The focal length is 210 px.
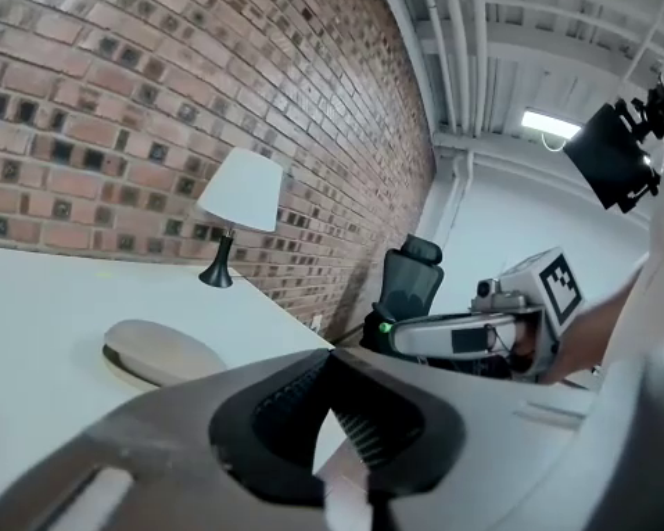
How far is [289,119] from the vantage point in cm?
60.9

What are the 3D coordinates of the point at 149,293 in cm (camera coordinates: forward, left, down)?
(35.7, 38.5, 7.0)

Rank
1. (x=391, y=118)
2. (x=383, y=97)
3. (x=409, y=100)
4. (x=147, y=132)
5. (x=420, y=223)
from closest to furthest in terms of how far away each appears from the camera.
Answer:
(x=147, y=132)
(x=383, y=97)
(x=391, y=118)
(x=409, y=100)
(x=420, y=223)

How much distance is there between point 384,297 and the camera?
1423mm

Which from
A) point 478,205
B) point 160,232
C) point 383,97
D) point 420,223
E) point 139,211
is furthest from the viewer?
point 420,223

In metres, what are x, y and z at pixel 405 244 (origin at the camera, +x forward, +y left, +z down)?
(1.419, -0.513, -0.139)

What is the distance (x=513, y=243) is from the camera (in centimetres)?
210.8

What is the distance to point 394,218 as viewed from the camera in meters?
1.843

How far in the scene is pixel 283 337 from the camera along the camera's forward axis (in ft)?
1.482

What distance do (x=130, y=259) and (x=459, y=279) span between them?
288.3cm

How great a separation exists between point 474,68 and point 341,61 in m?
1.326

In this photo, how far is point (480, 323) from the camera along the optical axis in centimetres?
15.2

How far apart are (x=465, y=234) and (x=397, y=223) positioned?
42.94 inches

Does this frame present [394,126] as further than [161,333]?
Yes

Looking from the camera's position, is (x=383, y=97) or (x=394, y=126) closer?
(x=383, y=97)

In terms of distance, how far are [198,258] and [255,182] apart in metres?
0.319

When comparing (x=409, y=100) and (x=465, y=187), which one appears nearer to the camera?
(x=409, y=100)

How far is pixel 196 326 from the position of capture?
0.352 meters

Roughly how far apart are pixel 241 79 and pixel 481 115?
2234mm

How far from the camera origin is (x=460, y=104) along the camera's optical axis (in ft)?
4.805

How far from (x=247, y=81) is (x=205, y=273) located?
569 millimetres

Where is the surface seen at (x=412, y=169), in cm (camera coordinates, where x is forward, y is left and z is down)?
(179.2, -77.4, -89.0)

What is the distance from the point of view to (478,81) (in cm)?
110.3
